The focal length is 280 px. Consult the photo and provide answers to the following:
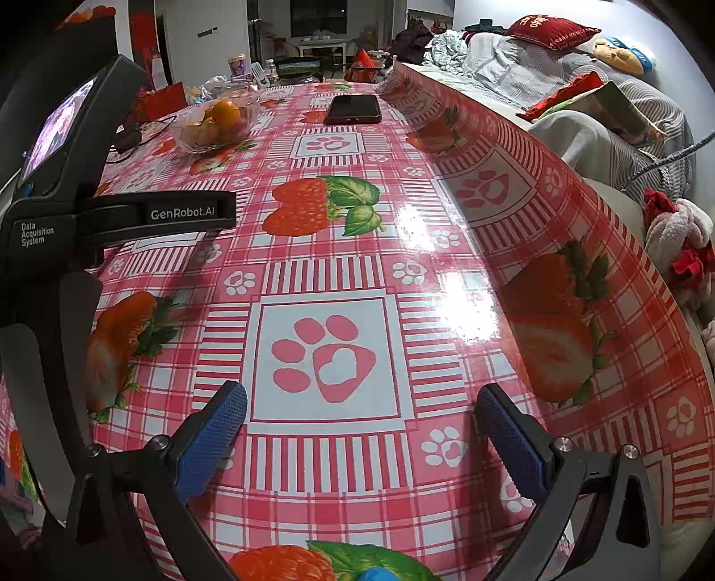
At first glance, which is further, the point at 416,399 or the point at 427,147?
the point at 427,147

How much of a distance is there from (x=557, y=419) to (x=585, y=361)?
0.104ft

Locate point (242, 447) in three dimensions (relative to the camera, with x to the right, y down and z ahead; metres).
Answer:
(-0.049, 0.059, 0.097)

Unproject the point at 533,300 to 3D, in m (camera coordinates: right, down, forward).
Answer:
(0.095, -0.003, 0.130)

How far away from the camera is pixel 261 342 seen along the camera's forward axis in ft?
0.415

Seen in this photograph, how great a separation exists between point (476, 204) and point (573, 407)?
6.00 inches

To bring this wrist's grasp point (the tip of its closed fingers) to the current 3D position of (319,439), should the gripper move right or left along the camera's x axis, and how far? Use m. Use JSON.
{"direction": "left", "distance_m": 0.018}

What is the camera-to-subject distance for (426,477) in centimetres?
9.2

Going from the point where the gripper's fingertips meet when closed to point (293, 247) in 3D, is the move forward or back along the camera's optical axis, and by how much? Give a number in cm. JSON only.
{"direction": "forward", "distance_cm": 3.5}

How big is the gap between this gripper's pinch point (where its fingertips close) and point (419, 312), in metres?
0.045

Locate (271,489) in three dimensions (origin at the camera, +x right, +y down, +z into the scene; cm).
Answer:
(-3.5, 7.2, 8.7)

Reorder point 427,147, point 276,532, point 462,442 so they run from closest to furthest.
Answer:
1. point 276,532
2. point 462,442
3. point 427,147

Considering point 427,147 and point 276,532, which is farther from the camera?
point 427,147

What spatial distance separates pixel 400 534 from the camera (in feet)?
0.253

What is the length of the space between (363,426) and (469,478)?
0.165 feet

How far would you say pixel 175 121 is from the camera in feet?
0.810

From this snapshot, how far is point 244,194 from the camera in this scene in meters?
0.201

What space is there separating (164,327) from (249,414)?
0.075 m

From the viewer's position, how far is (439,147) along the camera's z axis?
0.794ft

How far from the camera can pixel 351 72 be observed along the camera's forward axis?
1687 mm

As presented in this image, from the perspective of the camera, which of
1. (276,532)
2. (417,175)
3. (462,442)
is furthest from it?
(417,175)

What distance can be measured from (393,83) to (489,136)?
0.412 meters

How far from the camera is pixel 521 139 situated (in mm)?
142

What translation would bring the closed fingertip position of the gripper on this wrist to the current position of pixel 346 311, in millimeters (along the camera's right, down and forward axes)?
(-8, -34, 8)

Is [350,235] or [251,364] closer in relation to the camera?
[251,364]

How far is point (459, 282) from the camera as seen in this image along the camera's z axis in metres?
0.148

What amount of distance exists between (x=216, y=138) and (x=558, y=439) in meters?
0.381
